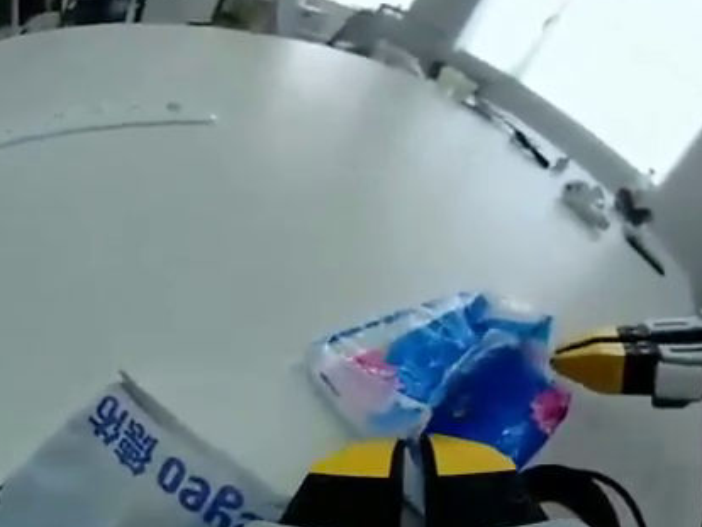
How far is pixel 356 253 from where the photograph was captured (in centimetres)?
24.1

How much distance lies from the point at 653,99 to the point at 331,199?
2219mm

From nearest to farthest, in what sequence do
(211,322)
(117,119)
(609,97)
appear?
(211,322), (117,119), (609,97)

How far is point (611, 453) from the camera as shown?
179 mm

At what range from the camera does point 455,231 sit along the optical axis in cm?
32.1

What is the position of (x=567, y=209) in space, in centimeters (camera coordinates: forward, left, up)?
(59.3, -40.8, 11.0)

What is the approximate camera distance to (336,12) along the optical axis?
305.4 cm

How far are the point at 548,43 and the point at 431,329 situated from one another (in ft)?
8.06

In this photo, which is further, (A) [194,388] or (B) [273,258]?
(B) [273,258]

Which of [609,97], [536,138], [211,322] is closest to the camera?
[211,322]

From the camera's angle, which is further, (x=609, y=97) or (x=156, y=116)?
(x=609, y=97)

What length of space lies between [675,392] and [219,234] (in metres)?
0.28

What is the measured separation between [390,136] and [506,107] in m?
2.06

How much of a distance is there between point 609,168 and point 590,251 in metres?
1.72

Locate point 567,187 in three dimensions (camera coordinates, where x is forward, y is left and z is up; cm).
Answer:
(65.0, -45.0, 17.0)

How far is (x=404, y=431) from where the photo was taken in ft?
0.43

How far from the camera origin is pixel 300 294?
19.7 cm

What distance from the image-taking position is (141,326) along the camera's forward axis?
0.14 metres

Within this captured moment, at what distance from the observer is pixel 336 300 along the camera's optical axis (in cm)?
20.2

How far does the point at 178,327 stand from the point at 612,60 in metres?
2.44

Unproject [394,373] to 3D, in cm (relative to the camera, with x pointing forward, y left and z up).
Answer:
(16.3, -2.0, -5.2)

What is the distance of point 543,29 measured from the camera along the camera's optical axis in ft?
5.74

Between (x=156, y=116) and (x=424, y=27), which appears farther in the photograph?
(x=424, y=27)
